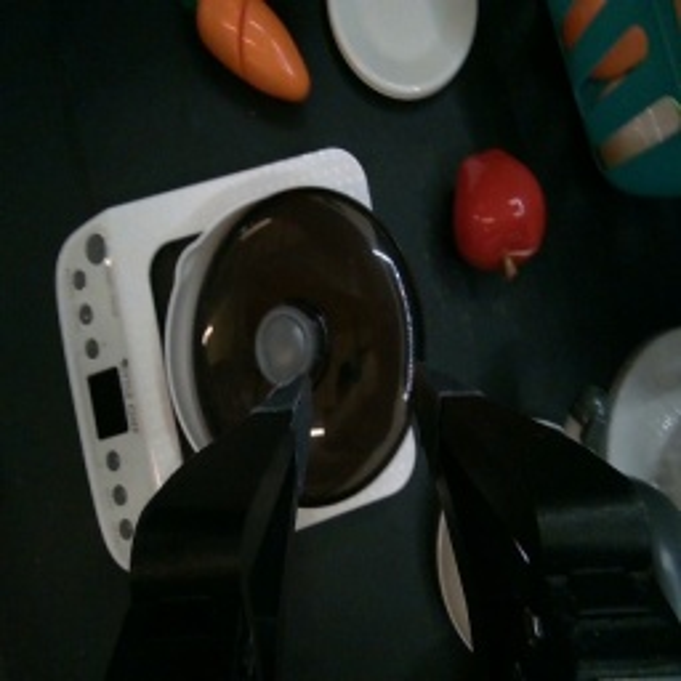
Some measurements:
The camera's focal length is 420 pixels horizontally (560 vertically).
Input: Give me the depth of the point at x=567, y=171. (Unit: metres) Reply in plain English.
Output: It's roughly 0.303 m from the lens.
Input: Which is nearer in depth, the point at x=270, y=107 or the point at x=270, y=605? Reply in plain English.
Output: The point at x=270, y=605 is closest.
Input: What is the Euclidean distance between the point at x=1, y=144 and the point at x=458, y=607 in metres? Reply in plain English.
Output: Just about 0.344 m.
